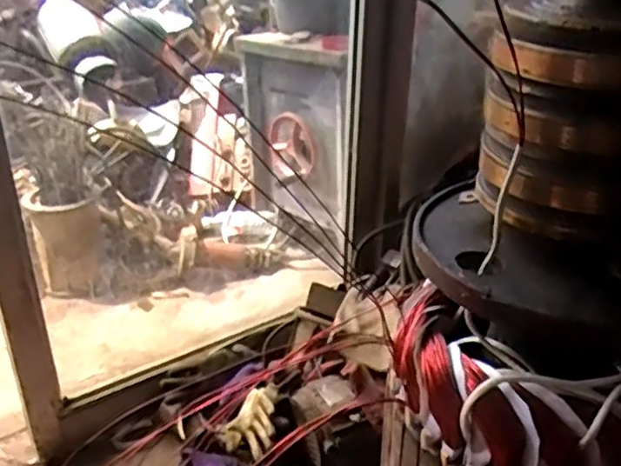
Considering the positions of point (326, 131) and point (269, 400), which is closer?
point (269, 400)

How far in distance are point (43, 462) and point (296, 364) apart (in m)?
0.494

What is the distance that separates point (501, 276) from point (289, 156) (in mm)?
1299

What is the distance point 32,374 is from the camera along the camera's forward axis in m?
1.080

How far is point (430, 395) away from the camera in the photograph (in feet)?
1.498

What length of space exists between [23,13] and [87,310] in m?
1.554

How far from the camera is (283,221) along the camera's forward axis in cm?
194.7

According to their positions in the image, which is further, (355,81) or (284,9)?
(284,9)

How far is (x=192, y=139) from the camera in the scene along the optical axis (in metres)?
1.950

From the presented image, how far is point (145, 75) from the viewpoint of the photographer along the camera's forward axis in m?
2.763

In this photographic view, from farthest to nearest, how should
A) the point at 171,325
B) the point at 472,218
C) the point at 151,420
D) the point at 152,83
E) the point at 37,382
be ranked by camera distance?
the point at 152,83 → the point at 171,325 → the point at 151,420 → the point at 37,382 → the point at 472,218

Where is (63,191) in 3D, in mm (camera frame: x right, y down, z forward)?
(-630, -105, 1655)

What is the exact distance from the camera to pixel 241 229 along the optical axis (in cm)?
193.1

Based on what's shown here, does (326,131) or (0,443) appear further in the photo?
(326,131)

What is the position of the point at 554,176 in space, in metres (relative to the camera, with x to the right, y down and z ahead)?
(0.146, -0.034, 0.390)

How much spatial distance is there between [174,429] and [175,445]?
0.092ft

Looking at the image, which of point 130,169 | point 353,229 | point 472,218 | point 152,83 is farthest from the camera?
point 152,83

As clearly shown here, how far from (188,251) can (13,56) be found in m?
1.493

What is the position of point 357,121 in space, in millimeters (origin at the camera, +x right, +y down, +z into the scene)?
(96, -230, 1336)

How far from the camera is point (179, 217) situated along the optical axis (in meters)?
1.868

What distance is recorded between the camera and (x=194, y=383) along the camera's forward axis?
124.6 cm

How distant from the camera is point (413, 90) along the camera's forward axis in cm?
141.3

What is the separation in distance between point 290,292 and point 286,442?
651 mm
